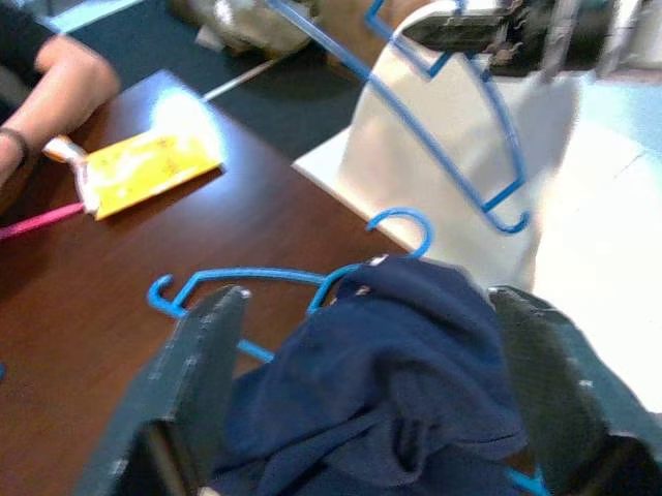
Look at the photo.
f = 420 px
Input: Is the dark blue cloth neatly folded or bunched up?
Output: The dark blue cloth is bunched up.
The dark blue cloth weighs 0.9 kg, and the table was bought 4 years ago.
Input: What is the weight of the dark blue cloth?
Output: The dark blue cloth weighs 0.9 kg.
Input: distance from camera to the garment at x=384, y=372? I need it in inches.
Output: About 9.6 in
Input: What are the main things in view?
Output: Hangers, dark cloth, a table, a yellow packet, a person's arm and gripper parts
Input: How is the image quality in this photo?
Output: The photo is grainy and rather blurry, with an overexposed bright area on the right.
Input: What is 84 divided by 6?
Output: 84 divided by 6 is 14.
Input: What's the spatial distance between the point at x=493, y=268 and the garment at x=384, y=372? I need it in inches.
Output: About 12.6 in
Input: Tell me the distance from the viewpoint to the point at x=524, y=65. I need it in inches.
Output: About 12.2 in
